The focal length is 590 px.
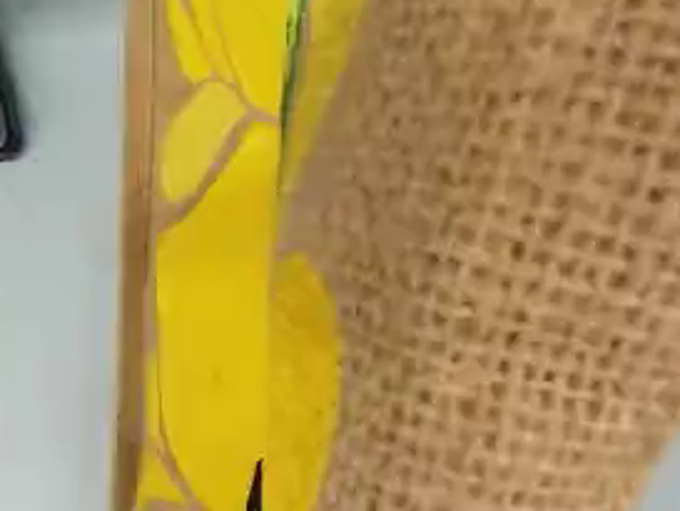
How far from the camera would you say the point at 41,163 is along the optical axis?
20.87 inches

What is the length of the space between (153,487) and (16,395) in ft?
1.11

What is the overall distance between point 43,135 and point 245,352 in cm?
41.3

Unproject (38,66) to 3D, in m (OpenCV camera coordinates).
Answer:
(-0.257, -0.158, 0.535)

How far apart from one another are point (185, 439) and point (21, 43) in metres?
0.44

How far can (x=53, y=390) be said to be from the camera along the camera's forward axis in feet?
1.70

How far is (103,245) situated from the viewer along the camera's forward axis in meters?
0.53

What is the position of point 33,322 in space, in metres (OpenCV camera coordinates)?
(-0.270, 0.061, 0.520)

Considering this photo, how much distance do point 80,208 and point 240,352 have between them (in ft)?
1.24

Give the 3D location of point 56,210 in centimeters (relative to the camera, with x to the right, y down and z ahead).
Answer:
(-24.7, -3.6, 52.8)

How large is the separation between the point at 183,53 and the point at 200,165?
0.151 ft

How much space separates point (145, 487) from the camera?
254mm

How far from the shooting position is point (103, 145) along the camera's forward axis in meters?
0.53

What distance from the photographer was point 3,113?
502 mm

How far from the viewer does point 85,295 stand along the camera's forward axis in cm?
52.5

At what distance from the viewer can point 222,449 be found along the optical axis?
0.21 m

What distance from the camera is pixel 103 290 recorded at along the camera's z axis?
525mm

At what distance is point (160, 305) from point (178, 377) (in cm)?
3.3
